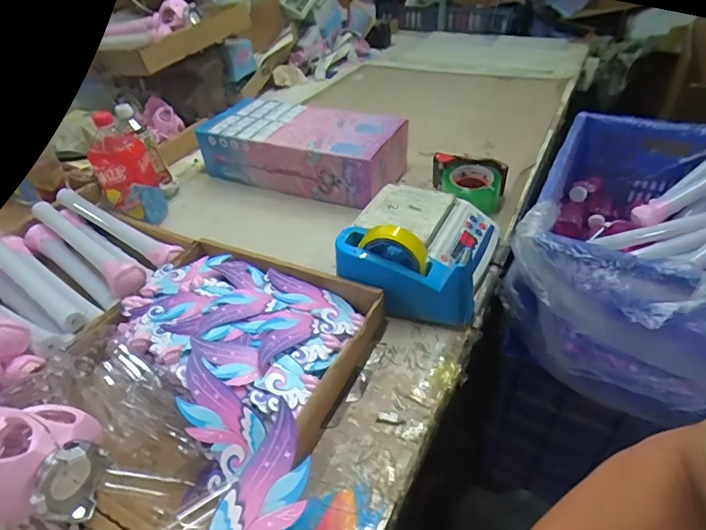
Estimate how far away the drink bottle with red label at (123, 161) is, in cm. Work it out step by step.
Opposite edges: (100, 112), (157, 225)
True span ≈ 23.4 cm
Span in pixels = √((157 − 100)² + (225 − 112)²) = 127 px
Focal length ≈ 440 px
Depth = focal length × true span / span in pixels = 440 × 23.4 / 127 = 81.1 cm
